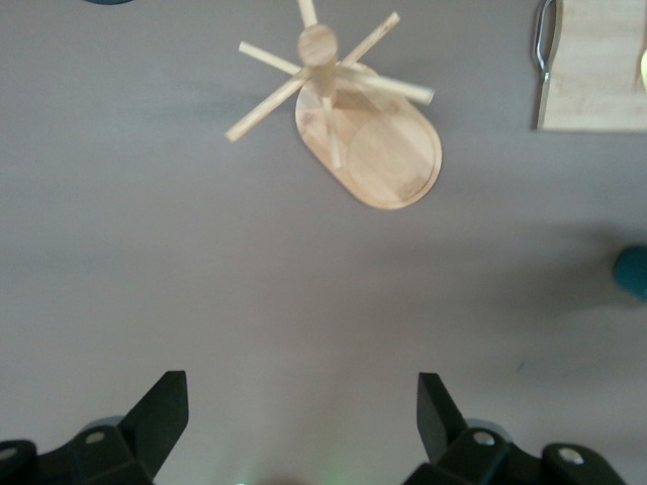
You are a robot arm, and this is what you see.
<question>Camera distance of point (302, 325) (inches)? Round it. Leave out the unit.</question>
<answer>24</answer>
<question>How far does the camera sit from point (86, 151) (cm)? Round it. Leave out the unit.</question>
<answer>55</answer>
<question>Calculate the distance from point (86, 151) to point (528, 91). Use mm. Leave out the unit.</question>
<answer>610</answer>
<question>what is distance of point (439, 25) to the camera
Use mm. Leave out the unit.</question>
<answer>500</answer>
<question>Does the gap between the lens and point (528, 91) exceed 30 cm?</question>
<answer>yes</answer>
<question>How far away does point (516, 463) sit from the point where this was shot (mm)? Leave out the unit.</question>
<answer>100</answer>
